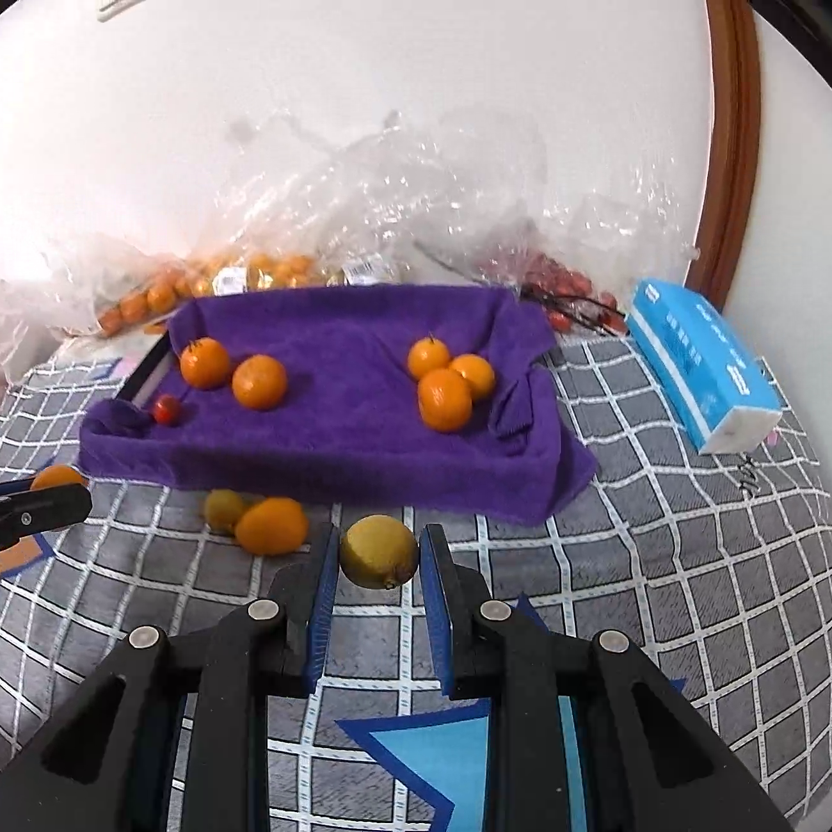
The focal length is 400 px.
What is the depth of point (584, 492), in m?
0.219
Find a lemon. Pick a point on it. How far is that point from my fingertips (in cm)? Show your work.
Where the fingertips would meet: pixel (382, 544), depth ~ 12.9 cm
Lemon: pixel (379, 551), depth ~ 11.2 cm
Ahead = object depth - fingertip depth = 11.2 - 12.9 = -1.7 cm
Right of the fingertips ~ -0.1 cm
Down from the fingertips ~ -0.3 cm
Distance = sqrt(ahead**2 + right**2 + down**2) = sqrt((-1.7)**2 + (-0.1)**2 + (-0.3)**2) = 1.7 cm
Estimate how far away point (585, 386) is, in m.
0.283
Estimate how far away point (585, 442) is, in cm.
25.0
